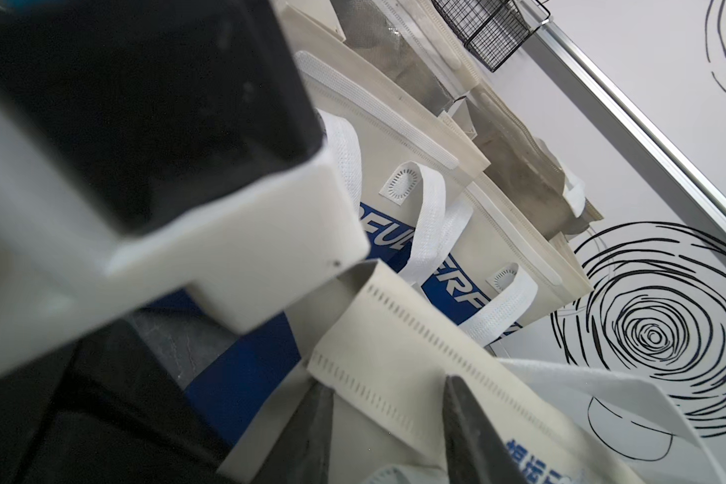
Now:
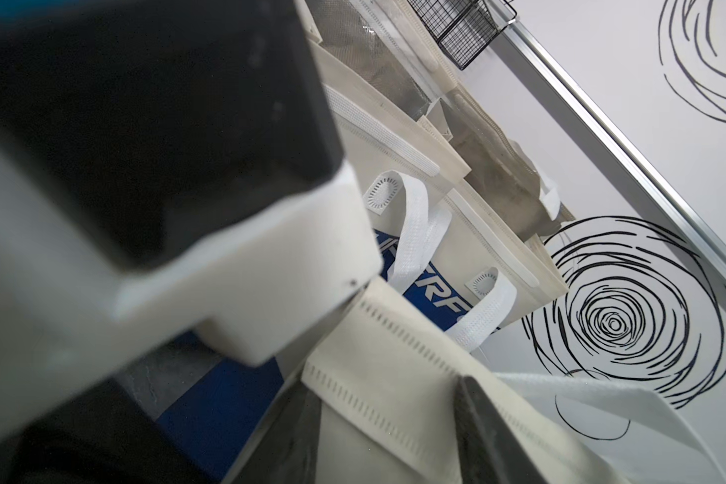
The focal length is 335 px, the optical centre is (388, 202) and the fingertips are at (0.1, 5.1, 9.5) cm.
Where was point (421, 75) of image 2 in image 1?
[444, 73]
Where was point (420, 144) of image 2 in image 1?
[439, 137]
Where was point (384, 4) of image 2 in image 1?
[409, 6]
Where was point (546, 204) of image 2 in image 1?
[570, 201]
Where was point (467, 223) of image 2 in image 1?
[488, 217]
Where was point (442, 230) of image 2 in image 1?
[463, 223]
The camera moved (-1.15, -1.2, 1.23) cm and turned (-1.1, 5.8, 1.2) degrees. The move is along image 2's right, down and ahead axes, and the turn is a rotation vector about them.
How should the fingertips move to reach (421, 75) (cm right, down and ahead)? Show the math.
In image 1: (444, 73)
Lens distortion: small
Corrected for the turn = (444, 73) rotated by (1.1, -5.8, -1.2) degrees = (407, 66)
Parallax in x = 407 - 421 = -14 px
Pixels from centre = 407 - 388 = 19 px
Depth = (focal length * move right - pixels from centre * move ahead) / parallax = (335 * (-1.15) - 19 * 1.23) / (-14) = (-385.25 - 23.37) / (-14) = -408.62 / (-14) = 29.2 cm
Right of the camera: about 2.9 cm
Down from the camera: about -10.3 cm
From the fingertips = (right, down, depth) - fingertips = (2.9, -10.3, 29.2) - (0.1, 5.1, 9.5) = (2.8, -15.4, 19.7) cm
Between the fingers? no
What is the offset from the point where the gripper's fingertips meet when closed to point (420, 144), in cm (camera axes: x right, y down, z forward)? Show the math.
In image 1: (439, 137)
Lens distortion: small
Corrected for the turn = (439, 137) rotated by (1.1, -5.8, -1.2) degrees = (403, 130)
Parallax in x = 403 - 420 = -17 px
Pixels from centre = 403 - 388 = 15 px
Depth = (focal length * move right - pixels from centre * move ahead) / parallax = (335 * (-1.15) - 15 * 1.23) / (-17) = (-385.25 - 18.45) / (-17) = -403.7 / (-17) = 23.7 cm
Right of the camera: about 2.3 cm
Down from the camera: about -3.8 cm
From the fingertips = (right, down, depth) - fingertips = (2.3, -3.8, 23.7) - (0.1, 5.1, 9.5) = (2.2, -8.9, 14.2) cm
Between the fingers? no
